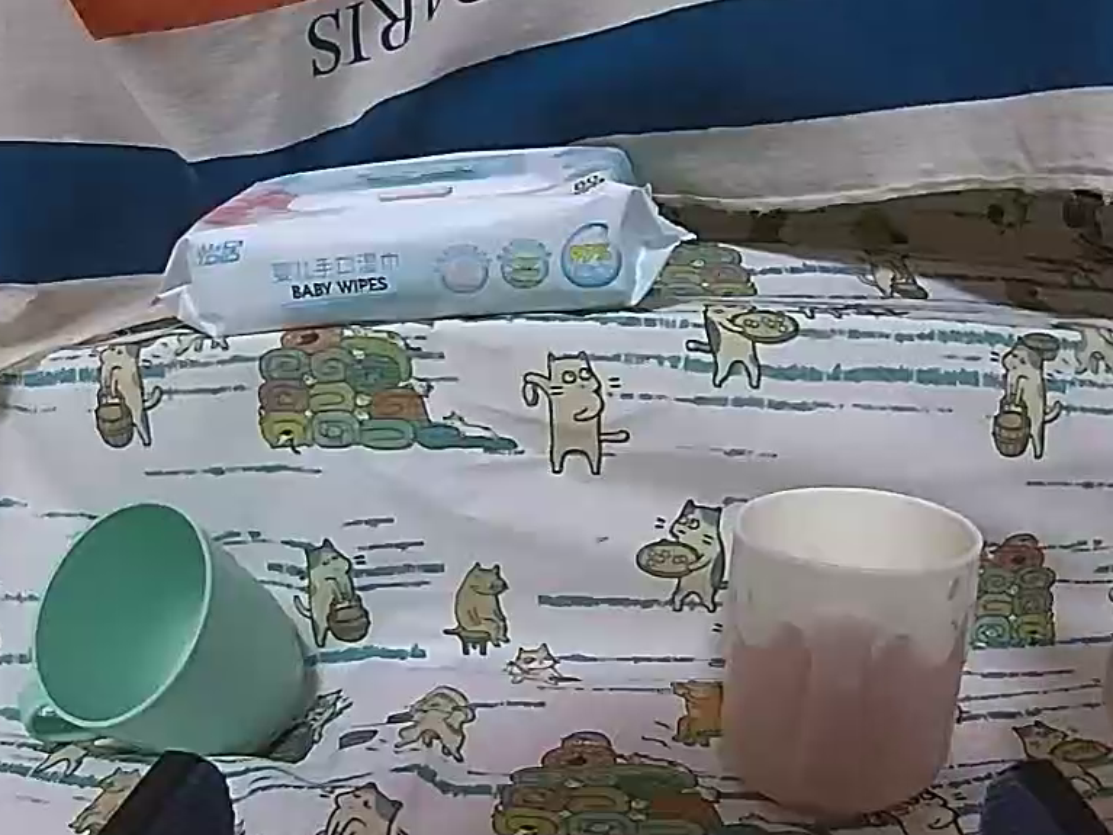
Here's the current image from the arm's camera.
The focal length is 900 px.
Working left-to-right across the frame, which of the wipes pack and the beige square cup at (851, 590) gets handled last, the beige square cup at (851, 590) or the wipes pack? the beige square cup
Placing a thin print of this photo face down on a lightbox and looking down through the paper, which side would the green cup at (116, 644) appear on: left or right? right
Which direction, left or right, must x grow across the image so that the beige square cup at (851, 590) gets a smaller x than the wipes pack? left
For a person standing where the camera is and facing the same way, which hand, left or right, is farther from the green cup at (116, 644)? right
